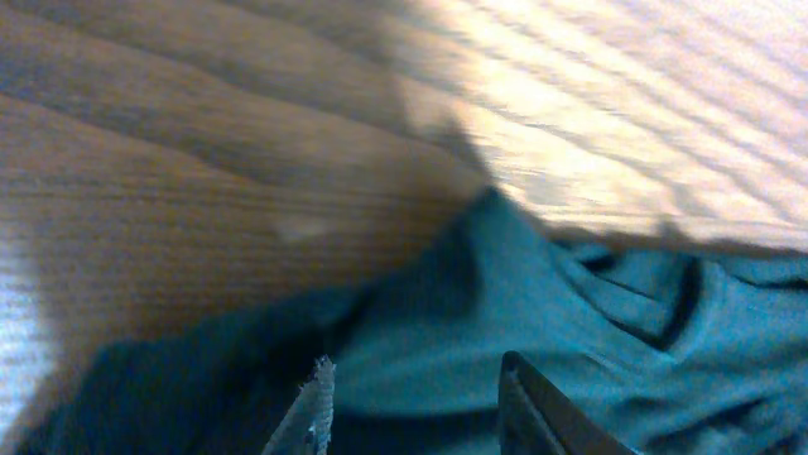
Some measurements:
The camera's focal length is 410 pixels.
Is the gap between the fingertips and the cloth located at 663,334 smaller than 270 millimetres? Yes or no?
Yes
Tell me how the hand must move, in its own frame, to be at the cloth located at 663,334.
Right: 114 millimetres, down: 49 millimetres, forward: 71 millimetres
